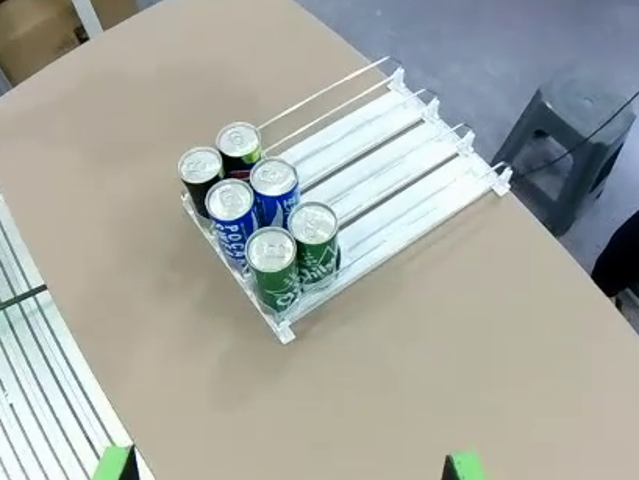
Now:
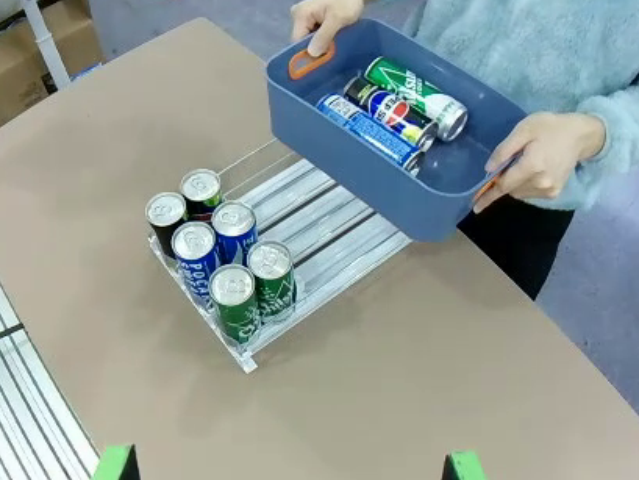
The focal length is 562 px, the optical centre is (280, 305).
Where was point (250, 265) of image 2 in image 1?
[291, 228]
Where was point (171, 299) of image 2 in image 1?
[204, 262]
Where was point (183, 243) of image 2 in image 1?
[218, 202]
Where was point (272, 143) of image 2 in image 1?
[318, 96]
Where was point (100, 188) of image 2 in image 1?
[131, 142]
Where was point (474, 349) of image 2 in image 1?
[527, 326]
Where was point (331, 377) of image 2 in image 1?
[375, 351]
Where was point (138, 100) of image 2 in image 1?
[172, 51]
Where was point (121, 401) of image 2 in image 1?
[148, 370]
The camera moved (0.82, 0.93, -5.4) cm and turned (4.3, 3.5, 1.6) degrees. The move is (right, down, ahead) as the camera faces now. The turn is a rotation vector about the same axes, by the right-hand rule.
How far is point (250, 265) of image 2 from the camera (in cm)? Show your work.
In image 1: (291, 228)
Lens distortion: small
With the camera's turn undone = (291, 228) rotated by (-4.3, -3.5, -1.6) degrees = (255, 271)
Shift in y = 271 - 265 = 6 px, too small to triangulate
Estimated depth ≈ 63.0 cm
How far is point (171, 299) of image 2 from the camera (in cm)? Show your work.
In image 1: (204, 262)
Lens distortion: small
With the camera's turn undone = (204, 262) rotated by (-4.3, -3.5, -1.6) degrees = (168, 307)
Shift in y = 307 - 299 = 8 px, too small to triangulate
Estimated depth ≈ 77.3 cm
